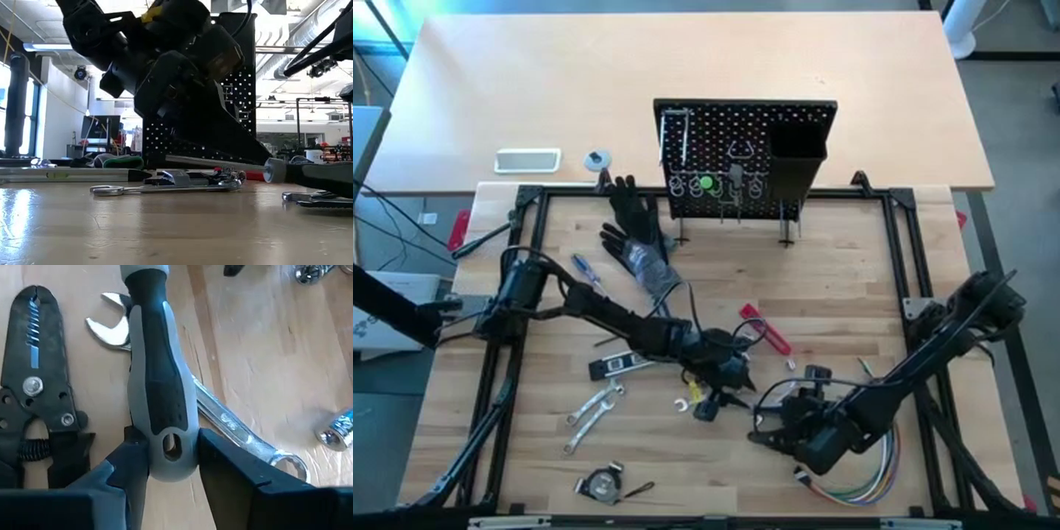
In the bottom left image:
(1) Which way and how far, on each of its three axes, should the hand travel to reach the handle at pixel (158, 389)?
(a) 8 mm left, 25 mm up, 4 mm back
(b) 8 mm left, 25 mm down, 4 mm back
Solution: (a) 8 mm left, 25 mm up, 4 mm back
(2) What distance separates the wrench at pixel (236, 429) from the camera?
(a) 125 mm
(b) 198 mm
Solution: (a) 125 mm
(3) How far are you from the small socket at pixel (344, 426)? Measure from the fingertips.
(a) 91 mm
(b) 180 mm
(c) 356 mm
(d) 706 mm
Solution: (a) 91 mm
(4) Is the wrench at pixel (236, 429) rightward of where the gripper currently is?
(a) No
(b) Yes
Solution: (b) Yes
